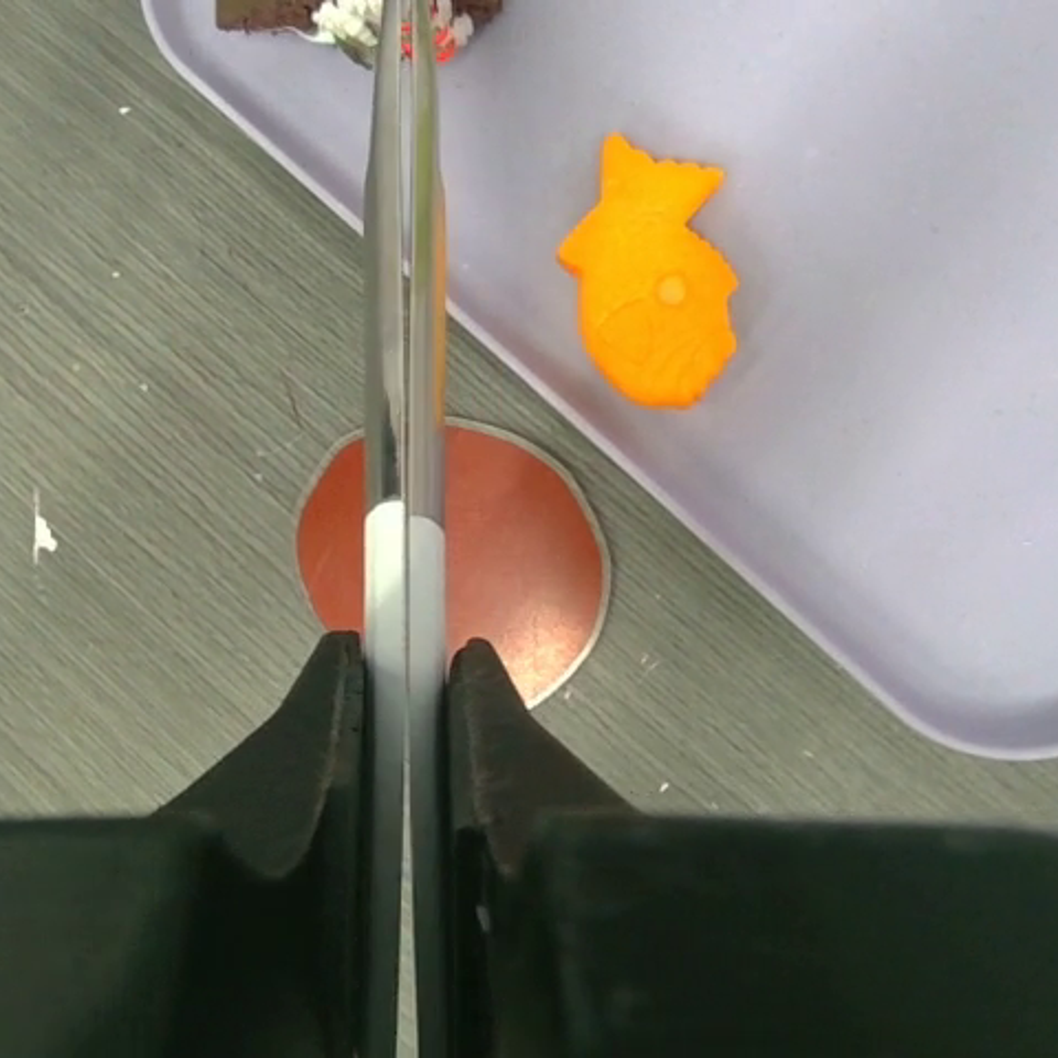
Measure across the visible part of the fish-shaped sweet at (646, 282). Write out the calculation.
Real size ≈ 5.8 cm
Opposite edges: (646, 153), (646, 406)
Size in the image = 406 - 153 = 253 px
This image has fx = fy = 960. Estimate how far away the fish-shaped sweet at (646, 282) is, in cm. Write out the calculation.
Depth = focal length · real size / size in the image = 960 · 5.8 / 253 = 22.0 cm
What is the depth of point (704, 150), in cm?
22.4
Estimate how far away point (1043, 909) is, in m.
0.03
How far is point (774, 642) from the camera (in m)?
0.24
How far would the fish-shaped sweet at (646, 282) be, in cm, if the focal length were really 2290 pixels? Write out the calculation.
Depth = focal length · real size / size in the image = 2290 · 5.8 / 253 = 52.5 cm
